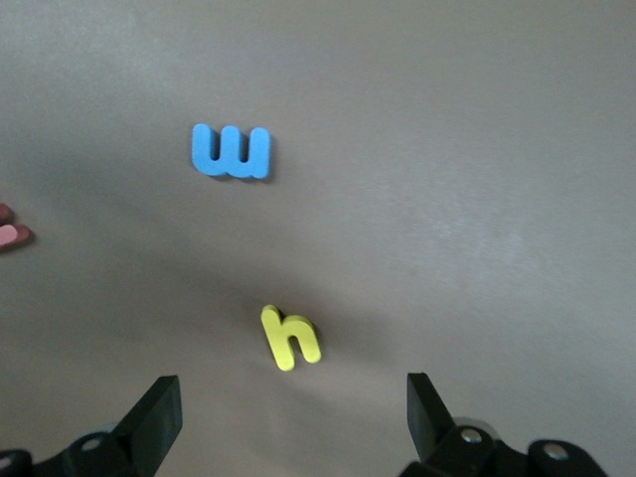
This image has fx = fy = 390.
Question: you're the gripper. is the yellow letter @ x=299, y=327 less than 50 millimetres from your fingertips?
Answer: Yep

